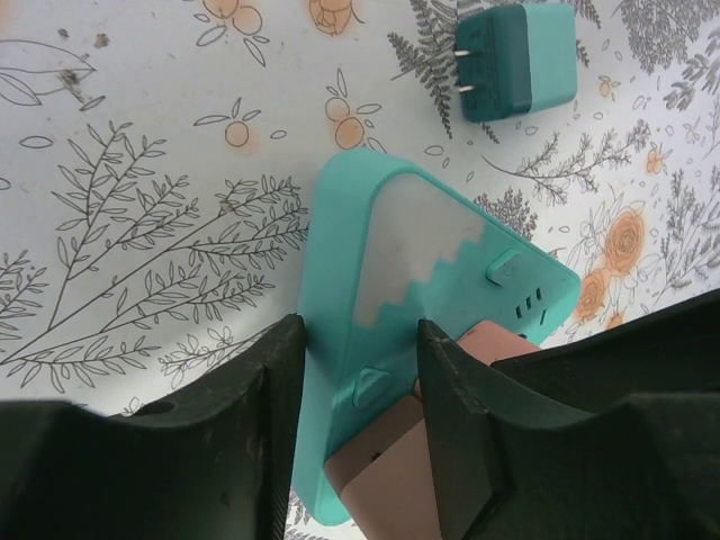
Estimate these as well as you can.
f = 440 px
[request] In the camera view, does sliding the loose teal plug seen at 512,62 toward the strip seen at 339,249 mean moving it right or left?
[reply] left
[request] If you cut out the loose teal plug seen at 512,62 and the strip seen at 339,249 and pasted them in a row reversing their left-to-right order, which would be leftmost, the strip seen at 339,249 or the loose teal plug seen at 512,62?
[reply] the loose teal plug
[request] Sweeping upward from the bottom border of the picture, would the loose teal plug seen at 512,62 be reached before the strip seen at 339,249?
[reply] no
